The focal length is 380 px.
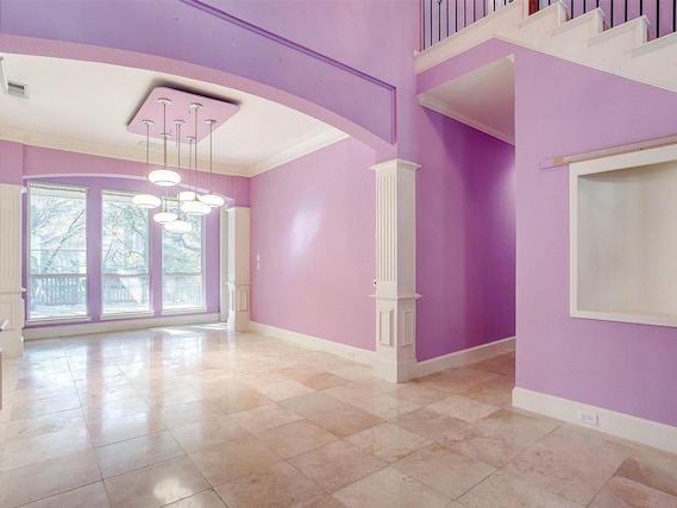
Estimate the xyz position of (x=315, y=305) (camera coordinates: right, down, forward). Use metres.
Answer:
(-0.34, 0.78, 5.82)

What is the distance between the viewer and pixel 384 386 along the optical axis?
404cm

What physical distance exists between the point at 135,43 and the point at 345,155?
3.04 meters

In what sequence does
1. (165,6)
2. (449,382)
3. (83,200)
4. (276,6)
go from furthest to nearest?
(83,200)
(449,382)
(276,6)
(165,6)

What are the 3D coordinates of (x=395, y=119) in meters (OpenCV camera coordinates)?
(0.63, -1.48, 4.16)

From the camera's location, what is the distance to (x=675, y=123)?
8.52ft

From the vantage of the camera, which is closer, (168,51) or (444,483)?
(444,483)

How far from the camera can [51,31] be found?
234cm

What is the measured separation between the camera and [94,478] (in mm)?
2349

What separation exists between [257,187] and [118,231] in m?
2.87

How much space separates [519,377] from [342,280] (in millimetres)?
2589

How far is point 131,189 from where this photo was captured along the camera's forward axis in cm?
758

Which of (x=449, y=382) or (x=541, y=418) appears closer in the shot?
(x=541, y=418)

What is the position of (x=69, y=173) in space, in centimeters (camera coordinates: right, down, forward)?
(-426, -128, 609)

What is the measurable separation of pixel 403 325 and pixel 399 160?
1822 millimetres

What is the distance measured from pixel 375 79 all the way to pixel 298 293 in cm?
350

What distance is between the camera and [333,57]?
144 inches

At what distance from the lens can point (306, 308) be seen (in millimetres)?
6033

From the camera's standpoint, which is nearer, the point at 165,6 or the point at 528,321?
the point at 165,6

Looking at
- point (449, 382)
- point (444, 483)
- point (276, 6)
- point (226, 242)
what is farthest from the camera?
point (226, 242)

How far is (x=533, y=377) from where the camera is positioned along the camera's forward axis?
3315 millimetres

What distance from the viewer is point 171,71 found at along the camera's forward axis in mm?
2900

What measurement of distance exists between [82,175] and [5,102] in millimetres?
1819
